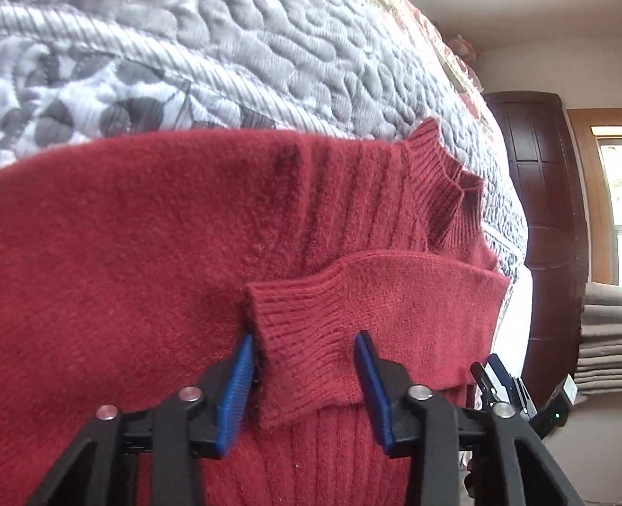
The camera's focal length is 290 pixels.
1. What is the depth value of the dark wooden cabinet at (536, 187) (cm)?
111.8 cm
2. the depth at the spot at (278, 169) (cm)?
13.1 cm
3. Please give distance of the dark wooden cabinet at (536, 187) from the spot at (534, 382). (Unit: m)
0.966 m
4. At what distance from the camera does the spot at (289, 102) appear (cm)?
14.2 cm
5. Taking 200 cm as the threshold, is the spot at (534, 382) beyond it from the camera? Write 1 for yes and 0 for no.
0
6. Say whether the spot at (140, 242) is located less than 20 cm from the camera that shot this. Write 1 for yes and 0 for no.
1
